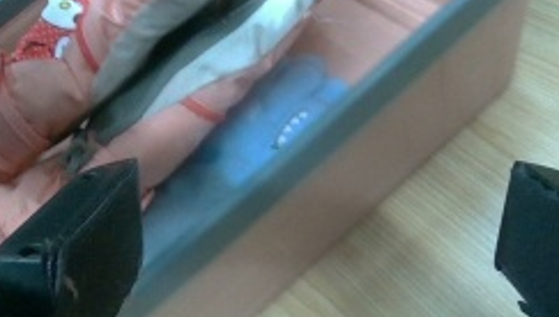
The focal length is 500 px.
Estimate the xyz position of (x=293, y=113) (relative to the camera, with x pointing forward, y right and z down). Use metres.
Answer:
(0.250, 0.007, -0.022)

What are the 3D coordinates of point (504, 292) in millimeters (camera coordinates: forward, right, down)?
(189, 85, 51)

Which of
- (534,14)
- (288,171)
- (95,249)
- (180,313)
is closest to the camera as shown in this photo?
(95,249)

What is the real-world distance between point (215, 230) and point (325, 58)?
0.512 ft

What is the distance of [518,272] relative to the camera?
8.2cm

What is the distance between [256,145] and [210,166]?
25mm

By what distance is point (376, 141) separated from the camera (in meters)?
0.180

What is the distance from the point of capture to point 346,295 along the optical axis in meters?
0.208

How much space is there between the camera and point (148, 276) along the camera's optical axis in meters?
0.140

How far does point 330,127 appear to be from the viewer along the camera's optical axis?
14.9 centimetres

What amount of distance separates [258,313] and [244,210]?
3.38 inches

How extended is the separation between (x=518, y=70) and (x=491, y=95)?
0.081 feet

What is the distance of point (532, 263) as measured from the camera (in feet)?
0.259

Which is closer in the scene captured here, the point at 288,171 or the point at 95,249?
the point at 95,249

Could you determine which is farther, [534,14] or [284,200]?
[534,14]

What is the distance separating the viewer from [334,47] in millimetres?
277

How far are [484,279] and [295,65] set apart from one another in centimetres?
14.3

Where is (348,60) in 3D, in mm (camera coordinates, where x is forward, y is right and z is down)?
(269, 37, -52)

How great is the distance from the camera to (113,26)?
0.197 metres

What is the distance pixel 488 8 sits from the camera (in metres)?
0.162

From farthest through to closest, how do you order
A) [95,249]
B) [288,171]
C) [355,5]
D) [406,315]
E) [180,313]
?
[355,5] → [406,315] → [180,313] → [288,171] → [95,249]

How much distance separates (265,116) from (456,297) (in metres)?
0.122

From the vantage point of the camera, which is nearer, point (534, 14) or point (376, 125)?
point (376, 125)
